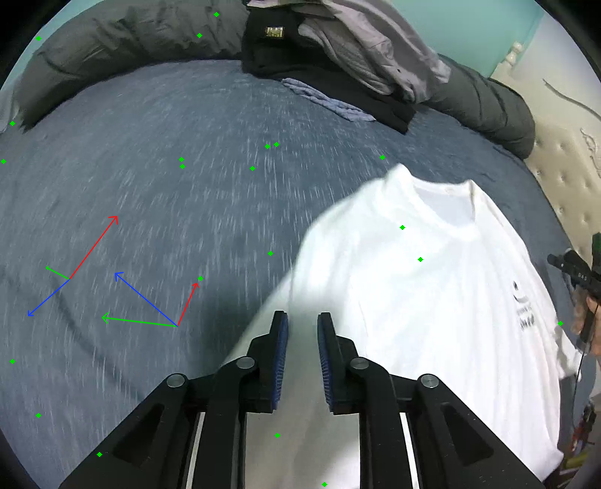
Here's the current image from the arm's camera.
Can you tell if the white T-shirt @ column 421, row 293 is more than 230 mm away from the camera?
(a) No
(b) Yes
a
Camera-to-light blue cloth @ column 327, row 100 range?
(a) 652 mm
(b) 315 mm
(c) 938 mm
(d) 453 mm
b
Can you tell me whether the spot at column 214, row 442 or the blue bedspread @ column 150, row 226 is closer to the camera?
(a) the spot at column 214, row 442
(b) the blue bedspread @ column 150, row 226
a
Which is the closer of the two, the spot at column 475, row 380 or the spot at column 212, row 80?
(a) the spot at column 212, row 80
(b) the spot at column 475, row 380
b
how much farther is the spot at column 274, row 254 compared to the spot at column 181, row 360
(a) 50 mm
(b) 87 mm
a
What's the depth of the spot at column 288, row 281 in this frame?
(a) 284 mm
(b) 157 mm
b
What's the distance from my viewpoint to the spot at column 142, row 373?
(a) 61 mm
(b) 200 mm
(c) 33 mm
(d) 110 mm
d
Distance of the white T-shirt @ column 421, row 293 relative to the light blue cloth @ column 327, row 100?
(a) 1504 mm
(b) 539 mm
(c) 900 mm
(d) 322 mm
d
